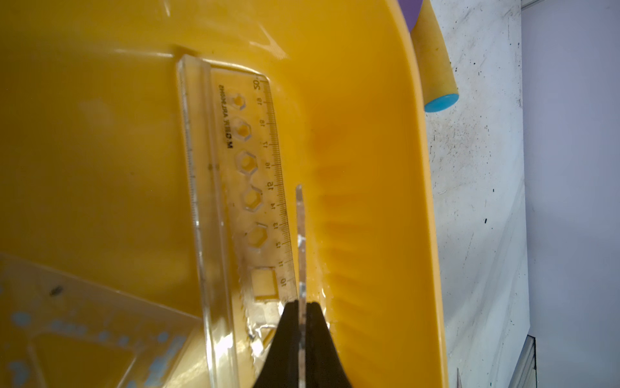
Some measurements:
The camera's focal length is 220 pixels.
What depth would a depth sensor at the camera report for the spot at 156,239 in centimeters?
8.5 cm
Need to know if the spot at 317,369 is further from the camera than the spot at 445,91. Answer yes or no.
no
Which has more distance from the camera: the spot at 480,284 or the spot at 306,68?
the spot at 480,284
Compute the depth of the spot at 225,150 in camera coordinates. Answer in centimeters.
9.8 cm
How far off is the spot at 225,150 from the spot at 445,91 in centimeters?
16.4 cm
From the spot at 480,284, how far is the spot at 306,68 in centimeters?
37.8 cm
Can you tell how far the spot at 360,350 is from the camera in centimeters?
11.9 cm
